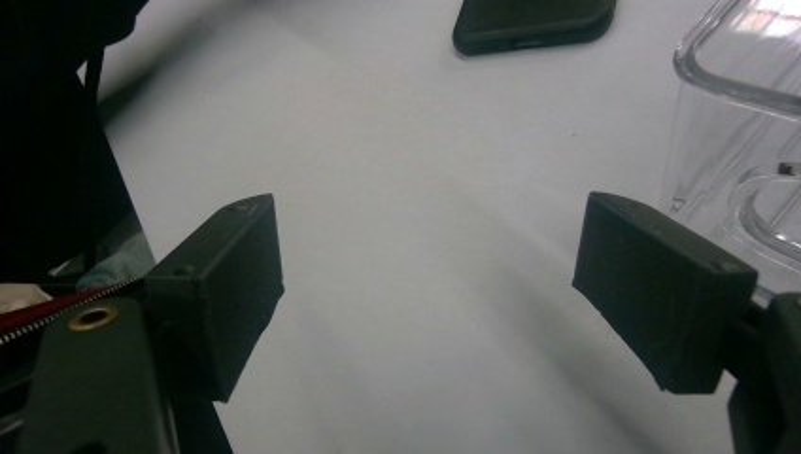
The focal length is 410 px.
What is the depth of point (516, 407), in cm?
12.9
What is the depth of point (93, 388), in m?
0.053
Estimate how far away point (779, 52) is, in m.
0.149
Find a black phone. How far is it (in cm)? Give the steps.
Pixel: (501, 25)
Edge pixels: (456, 27), (607, 27)
Size in pixels = 607 - 456 = 151 px
Physical size ~ 7.4 cm
Depth = focal length * physical size / size in pixels = 410 * 7.4 / 151 = 20.1 cm
